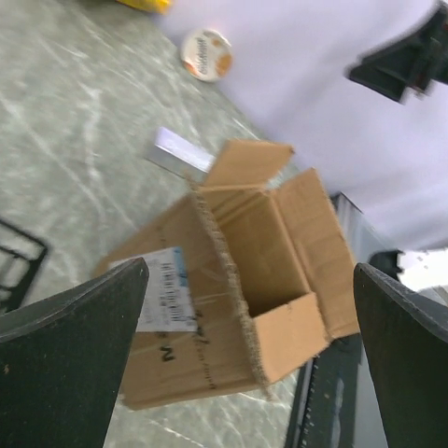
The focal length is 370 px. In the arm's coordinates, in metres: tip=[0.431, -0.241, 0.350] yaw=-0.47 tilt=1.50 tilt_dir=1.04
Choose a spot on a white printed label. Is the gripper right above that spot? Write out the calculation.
White printed label: pixel (167, 308)
Going straight down, the gripper lands at: (44, 383)
Gap right in the image ≈ 0.053 m
Gap up in the image ≈ 0.052 m
Image right, in the arm's axes = (cos(yaw), sin(yaw)) = (cos(-0.47), sin(-0.47)) = (0.892, -0.453)
Image up, in the arm's axes = (-sin(yaw), cos(yaw)) = (0.453, 0.892)
Move = gap right * image right + gap up * image up = 0.053 * (0.892, -0.453) + 0.052 * (0.453, 0.892) = (0.071, 0.022) m
Goal = tip + move = (0.431, -0.241) + (0.071, 0.022) = (0.502, -0.219) m
Length of the move = sqrt(0.071^2 + 0.022^2) = 0.074 m
Lined up (within 0.02 m)? 0.074 >= 0.02, so no
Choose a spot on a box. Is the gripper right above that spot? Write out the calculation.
Box: pixel (269, 260)
Going straight down, the gripper lands at: (44, 383)
Gap right in the image ≈ 0.137 m
Gap up in the image ≈ 0.114 m
Image right, in the arm's axes = (cos(yaw), sin(yaw)) = (cos(-0.47), sin(-0.47)) = (0.892, -0.453)
Image up, in the arm's axes = (-sin(yaw), cos(yaw)) = (0.453, 0.892)
Move = gap right * image right + gap up * image up = 0.137 * (0.892, -0.453) + 0.114 * (0.453, 0.892) = (0.174, 0.040) m
Goal = tip + move = (0.431, -0.241) + (0.174, 0.040) = (0.605, -0.201) m
Length of the move = sqrt(0.174^2 + 0.040^2) = 0.179 m
Lined up (within 0.02 m)? 0.179 >= 0.02, so no
